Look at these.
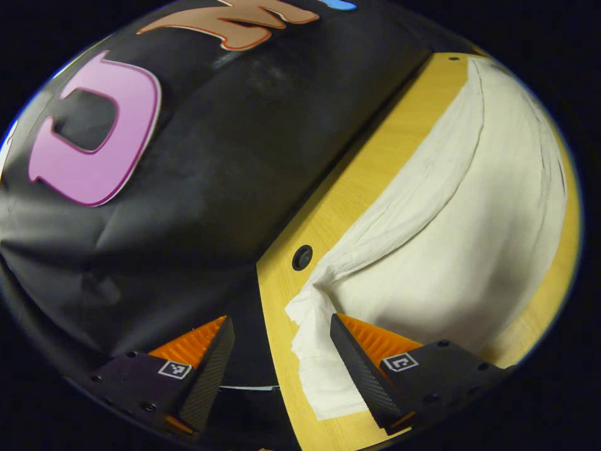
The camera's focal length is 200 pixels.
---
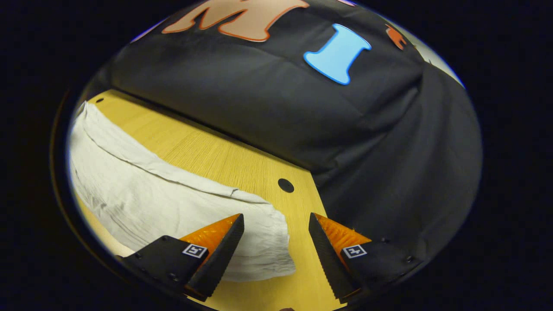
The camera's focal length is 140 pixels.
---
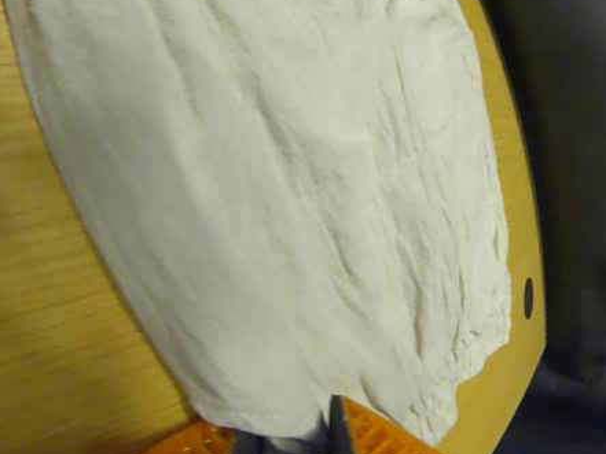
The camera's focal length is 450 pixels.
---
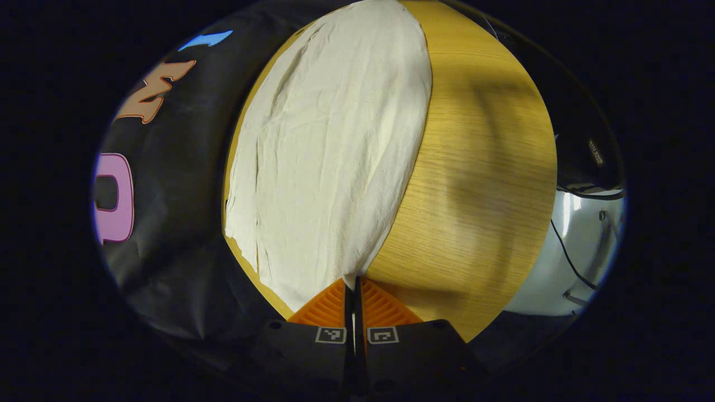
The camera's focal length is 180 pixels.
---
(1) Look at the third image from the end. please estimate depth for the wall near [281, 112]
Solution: About 36.2 centimetres.
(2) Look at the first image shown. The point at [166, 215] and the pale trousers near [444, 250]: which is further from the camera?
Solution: The point at [166, 215].
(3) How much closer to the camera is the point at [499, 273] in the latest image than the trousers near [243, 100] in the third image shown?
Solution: 7.0 centimetres.
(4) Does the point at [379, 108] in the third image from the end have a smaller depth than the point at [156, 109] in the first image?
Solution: No.
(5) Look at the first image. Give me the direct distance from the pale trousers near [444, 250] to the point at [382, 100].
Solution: About 52.6 centimetres.
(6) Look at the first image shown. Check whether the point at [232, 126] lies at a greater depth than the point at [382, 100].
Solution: No.
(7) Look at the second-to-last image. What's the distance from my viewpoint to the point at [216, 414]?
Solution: About 12.1 centimetres.
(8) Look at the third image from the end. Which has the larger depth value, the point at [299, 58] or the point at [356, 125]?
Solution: The point at [356, 125].
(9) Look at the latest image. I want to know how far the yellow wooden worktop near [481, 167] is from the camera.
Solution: About 7.7 centimetres.
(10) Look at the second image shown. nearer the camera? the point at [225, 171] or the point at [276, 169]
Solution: The point at [225, 171].
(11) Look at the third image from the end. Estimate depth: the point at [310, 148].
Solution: About 47.8 centimetres.
